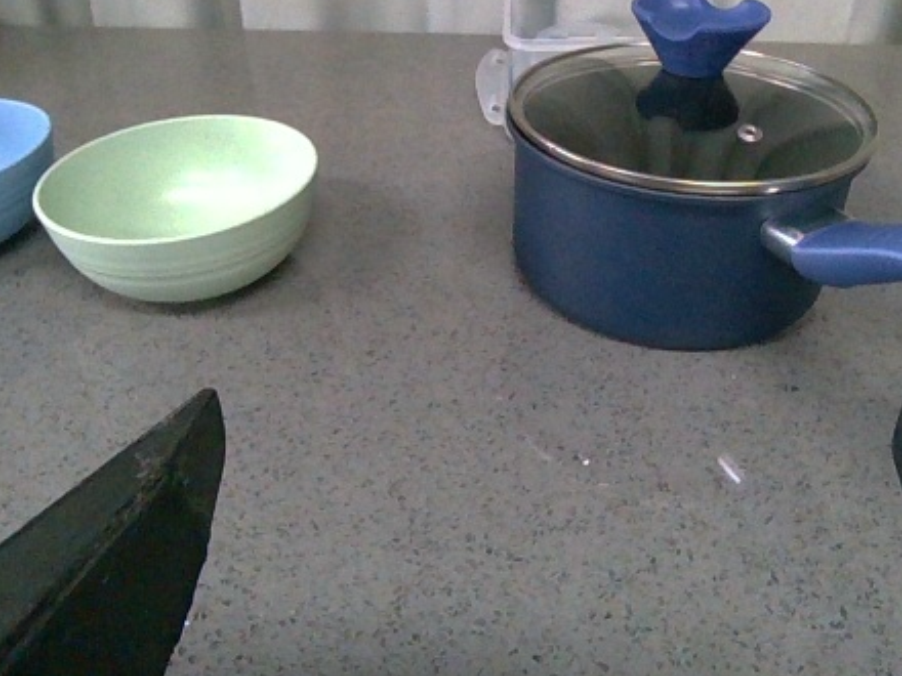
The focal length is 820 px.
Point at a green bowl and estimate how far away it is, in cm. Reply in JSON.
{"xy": [169, 209], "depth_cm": 45.4}
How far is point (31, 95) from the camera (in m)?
0.644
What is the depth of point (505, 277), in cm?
42.2
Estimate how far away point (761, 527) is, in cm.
28.7
